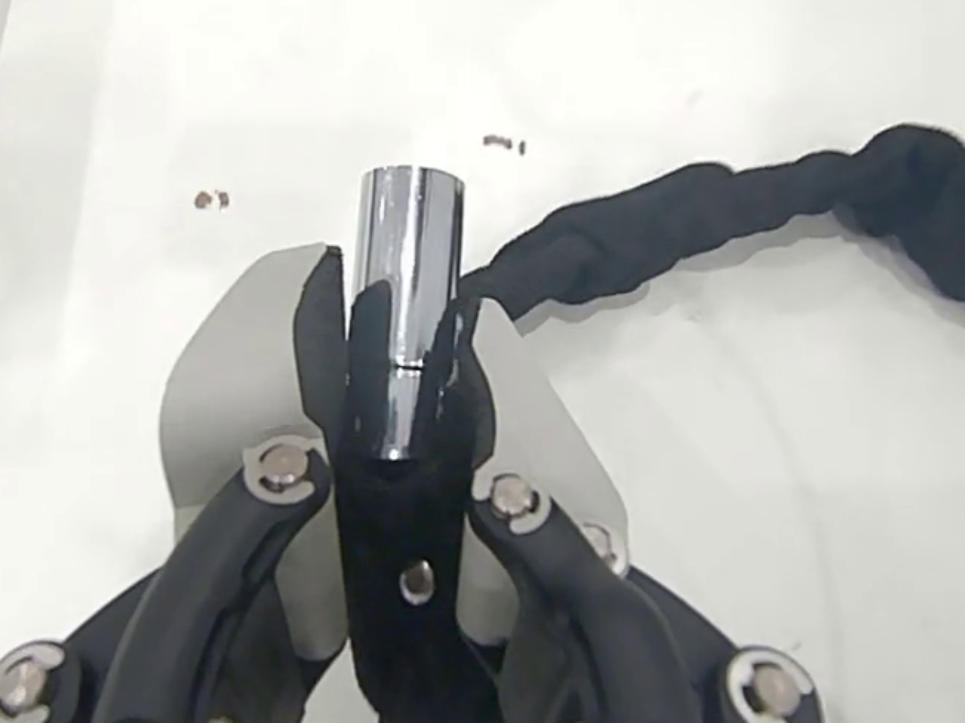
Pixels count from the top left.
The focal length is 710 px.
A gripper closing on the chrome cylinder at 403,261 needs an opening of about 17 mm.
